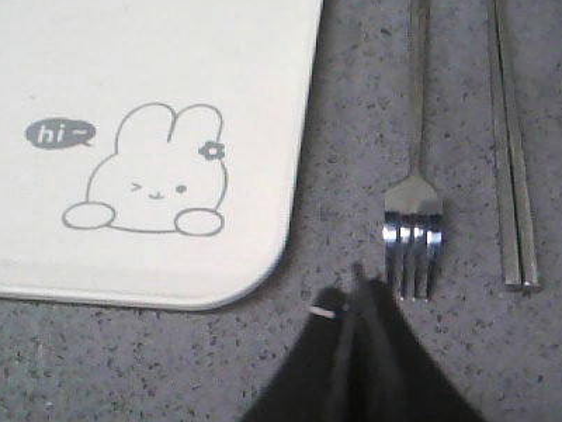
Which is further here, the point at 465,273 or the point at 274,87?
the point at 274,87

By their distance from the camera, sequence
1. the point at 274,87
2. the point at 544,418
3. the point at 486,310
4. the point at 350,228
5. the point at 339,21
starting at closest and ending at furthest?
the point at 544,418 < the point at 486,310 < the point at 350,228 < the point at 274,87 < the point at 339,21

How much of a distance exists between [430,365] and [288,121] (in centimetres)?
24.1

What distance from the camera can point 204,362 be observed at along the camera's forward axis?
267 mm

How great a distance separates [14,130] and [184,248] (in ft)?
0.352

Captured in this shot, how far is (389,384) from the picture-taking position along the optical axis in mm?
83

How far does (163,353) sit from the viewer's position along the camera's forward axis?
0.270 meters

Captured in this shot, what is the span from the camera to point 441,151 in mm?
307

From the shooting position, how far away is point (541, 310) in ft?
0.865

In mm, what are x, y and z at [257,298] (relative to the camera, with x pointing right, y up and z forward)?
(-9, -34, 278)

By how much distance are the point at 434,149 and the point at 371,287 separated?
0.670 feet

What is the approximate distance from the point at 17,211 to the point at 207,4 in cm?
14.4

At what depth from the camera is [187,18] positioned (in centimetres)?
36.3

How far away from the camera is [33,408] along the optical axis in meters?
0.264

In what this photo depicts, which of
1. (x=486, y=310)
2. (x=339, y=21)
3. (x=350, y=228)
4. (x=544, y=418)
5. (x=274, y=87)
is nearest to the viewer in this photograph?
(x=544, y=418)

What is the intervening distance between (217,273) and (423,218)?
0.284 feet

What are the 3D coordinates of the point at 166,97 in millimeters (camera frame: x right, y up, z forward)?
(-55, 54, 335)

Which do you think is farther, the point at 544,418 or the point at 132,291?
the point at 132,291

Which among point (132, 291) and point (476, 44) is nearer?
point (132, 291)

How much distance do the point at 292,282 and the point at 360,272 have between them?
0.027m

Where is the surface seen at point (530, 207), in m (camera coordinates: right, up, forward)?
(0.105, 0.001, 0.287)

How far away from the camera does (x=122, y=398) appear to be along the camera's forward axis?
0.263 m

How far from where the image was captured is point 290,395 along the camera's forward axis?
83 mm
